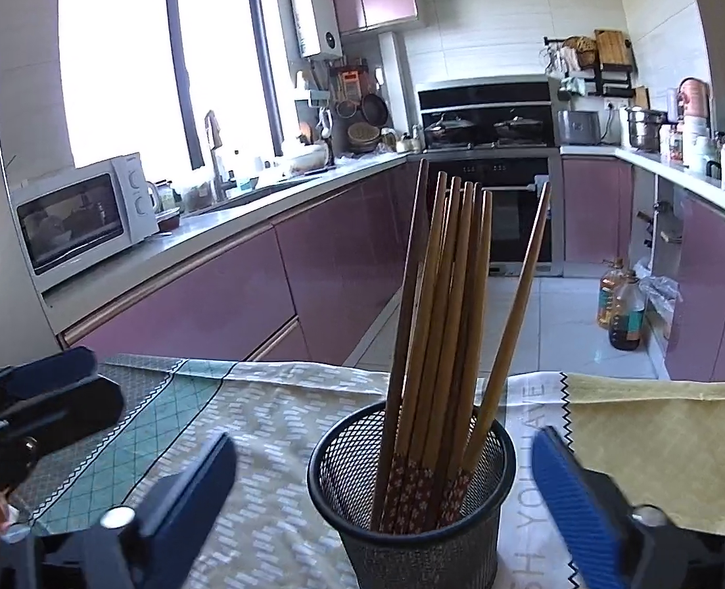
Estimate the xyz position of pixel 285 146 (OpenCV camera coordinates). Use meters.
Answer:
(-0.477, -0.915, 2.353)

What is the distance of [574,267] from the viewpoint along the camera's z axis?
7.170 feet

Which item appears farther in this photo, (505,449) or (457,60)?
(457,60)

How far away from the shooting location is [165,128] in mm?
1554

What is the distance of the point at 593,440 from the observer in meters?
0.25

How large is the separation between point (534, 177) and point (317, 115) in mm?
1352

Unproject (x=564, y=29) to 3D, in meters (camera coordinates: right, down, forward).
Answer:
(1.310, -1.819, 2.024)

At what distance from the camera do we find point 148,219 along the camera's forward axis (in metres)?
0.98

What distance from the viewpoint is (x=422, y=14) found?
7.353 ft

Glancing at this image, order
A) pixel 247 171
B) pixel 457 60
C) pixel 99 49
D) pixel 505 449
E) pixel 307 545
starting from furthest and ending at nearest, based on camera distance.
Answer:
pixel 457 60 → pixel 247 171 → pixel 99 49 → pixel 307 545 → pixel 505 449

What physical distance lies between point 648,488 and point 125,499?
1.332 ft

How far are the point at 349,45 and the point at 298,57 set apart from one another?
59.4cm

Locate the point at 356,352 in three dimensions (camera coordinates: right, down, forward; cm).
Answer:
(-2.6, 24.9, 173.9)

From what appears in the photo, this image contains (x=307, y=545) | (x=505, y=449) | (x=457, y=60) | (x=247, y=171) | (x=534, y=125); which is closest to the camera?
(x=505, y=449)

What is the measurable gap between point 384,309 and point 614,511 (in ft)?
6.54

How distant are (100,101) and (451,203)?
1632mm

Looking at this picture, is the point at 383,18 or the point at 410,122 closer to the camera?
the point at 383,18

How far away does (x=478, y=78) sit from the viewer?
91.26 inches

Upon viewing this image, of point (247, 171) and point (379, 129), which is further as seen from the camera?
point (379, 129)

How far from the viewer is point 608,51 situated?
192.9 centimetres

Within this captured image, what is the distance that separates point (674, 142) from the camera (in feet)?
4.12

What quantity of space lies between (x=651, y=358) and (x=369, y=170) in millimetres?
1530

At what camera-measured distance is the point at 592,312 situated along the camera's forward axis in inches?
71.59
